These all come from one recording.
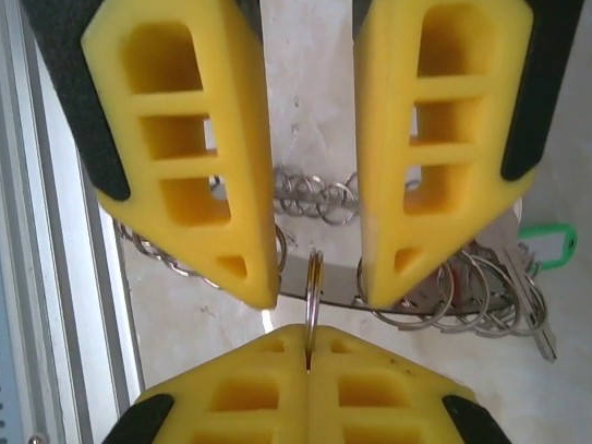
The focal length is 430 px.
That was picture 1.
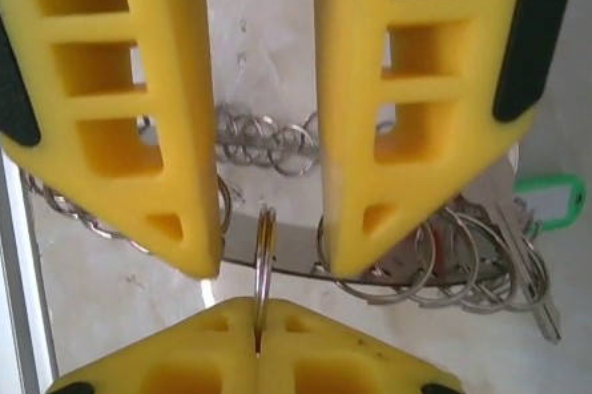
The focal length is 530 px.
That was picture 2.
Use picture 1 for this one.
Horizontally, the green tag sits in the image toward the right.
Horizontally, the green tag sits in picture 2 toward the right.
